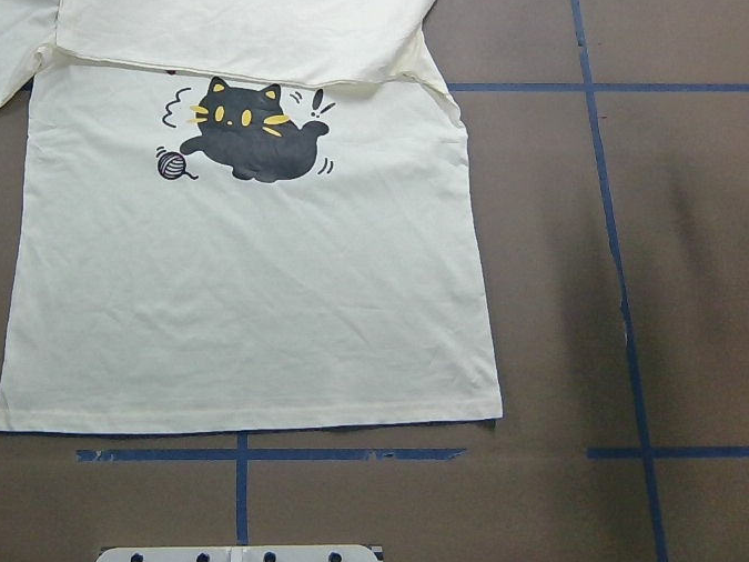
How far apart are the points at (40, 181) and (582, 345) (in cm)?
59.8
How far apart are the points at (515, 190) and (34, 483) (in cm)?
58.1
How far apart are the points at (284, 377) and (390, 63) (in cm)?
36.9
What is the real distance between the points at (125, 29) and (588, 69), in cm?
54.6
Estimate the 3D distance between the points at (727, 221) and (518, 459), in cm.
35.6
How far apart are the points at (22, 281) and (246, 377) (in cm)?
25.5
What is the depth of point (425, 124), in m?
0.881
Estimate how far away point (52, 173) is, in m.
0.858
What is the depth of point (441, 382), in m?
0.783
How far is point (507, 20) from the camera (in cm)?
93.6
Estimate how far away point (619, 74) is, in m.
0.903
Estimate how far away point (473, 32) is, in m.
0.929
